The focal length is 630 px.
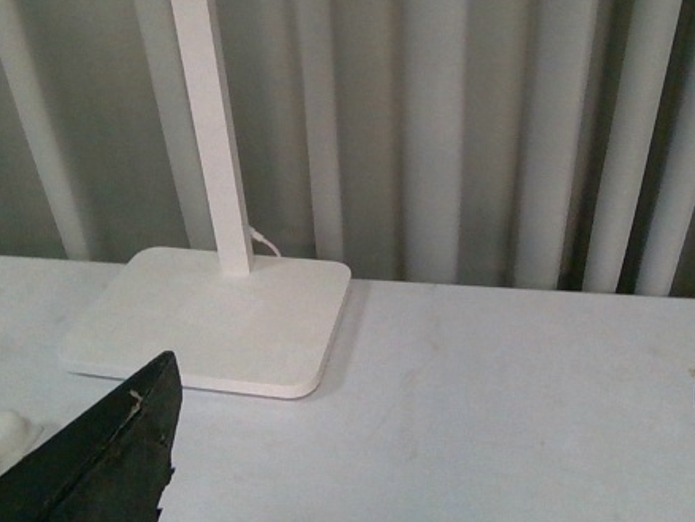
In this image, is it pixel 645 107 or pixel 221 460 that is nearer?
pixel 221 460

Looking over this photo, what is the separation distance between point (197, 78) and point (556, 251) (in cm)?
34.5

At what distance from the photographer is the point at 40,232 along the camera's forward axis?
70.4cm

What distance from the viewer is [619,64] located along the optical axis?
485mm

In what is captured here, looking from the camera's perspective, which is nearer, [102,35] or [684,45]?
[684,45]

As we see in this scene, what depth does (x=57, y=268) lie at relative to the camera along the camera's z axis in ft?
2.033

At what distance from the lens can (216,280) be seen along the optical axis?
56.0 centimetres

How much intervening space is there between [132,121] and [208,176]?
6.28 inches

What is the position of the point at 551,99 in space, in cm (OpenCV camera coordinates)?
(16.5, -13.1, 49.9)

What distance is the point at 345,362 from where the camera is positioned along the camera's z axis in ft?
1.611

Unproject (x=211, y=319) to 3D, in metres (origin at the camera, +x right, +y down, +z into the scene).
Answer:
(-0.108, 0.046, 0.514)

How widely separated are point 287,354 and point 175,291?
5.24 inches

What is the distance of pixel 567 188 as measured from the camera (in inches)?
20.94

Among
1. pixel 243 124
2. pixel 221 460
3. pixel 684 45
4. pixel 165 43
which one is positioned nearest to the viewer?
pixel 221 460

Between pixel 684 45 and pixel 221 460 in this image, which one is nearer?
pixel 221 460

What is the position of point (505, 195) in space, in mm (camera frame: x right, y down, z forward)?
(148, -61, 584)

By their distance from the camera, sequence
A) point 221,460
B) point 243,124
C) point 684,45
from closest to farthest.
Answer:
point 221,460, point 684,45, point 243,124

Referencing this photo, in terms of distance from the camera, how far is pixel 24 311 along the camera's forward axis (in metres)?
0.563

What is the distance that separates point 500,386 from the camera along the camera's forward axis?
1.521ft

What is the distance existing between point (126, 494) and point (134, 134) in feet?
1.930

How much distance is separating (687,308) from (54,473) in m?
0.567

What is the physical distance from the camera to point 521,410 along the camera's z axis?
0.443 meters

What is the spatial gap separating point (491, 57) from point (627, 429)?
0.305 m
